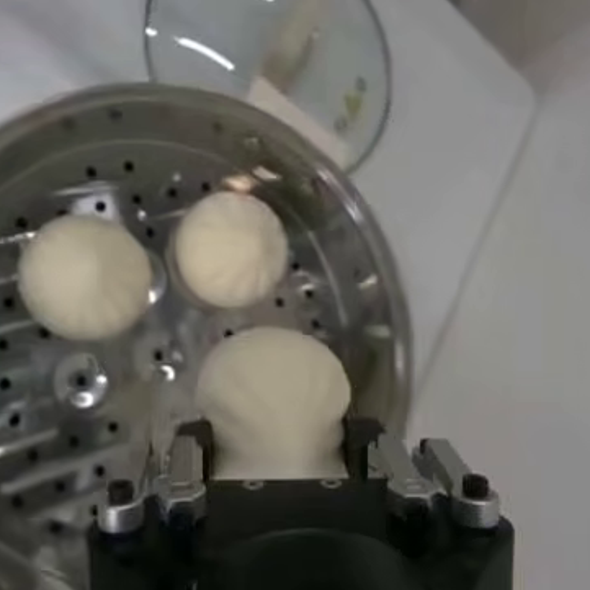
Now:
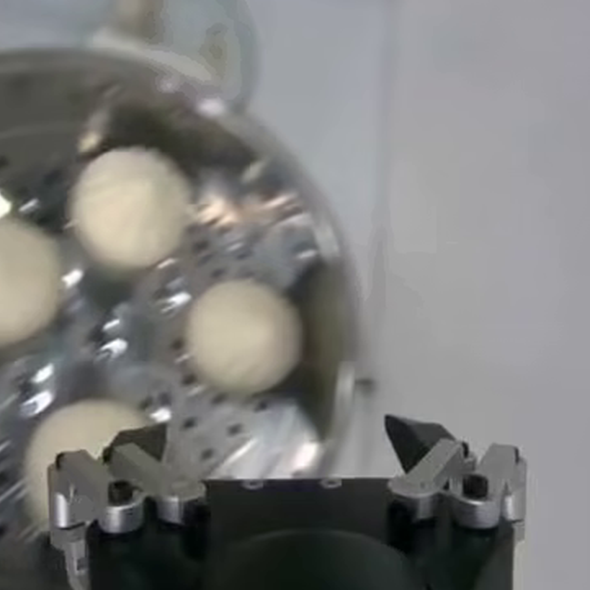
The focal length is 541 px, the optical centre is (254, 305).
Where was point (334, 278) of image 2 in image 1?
[394, 383]
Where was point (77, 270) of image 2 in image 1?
[162, 287]
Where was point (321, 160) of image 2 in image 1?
[415, 236]
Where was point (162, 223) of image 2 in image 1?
[257, 275]
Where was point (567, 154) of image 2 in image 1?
out of view
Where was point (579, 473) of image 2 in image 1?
out of view
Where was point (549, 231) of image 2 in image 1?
out of view
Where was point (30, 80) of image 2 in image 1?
[186, 112]
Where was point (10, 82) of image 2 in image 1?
[168, 109]
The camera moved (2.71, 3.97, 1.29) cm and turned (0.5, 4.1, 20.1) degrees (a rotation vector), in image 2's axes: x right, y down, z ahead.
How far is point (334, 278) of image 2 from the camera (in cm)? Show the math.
In image 1: (394, 383)
Lens distortion: small
Without the rotation = (394, 383) rotated by (-0.5, -4.1, -20.1) degrees = (373, 341)
Shift in y = 341 - 278 = 63 px
Pixels from centre = 341 - 305 = 36 px
Depth = (focal length * move down - pixels from centre * move ahead) / shift = (541 * 3.97 - 36 * 1.29) / 63 = (2147.77 - 46.44) / 63 = 2101.33 / 63 = 33.4 cm
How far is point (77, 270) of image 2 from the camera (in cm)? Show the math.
In image 1: (162, 287)
Lens distortion: small
Without the rotation = (162, 287) rotated by (-0.5, -4.1, -20.1) degrees = (123, 331)
Shift in y = 331 - 270 = 61 px
Pixels from centre = 331 - 305 = 26 px
Depth = (focal length * move down - pixels from centre * move ahead) / shift = (541 * 3.97 - 26 * 1.29) / 61 = (2147.77 - 33.54) / 61 = 2114.23 / 61 = 34.7 cm
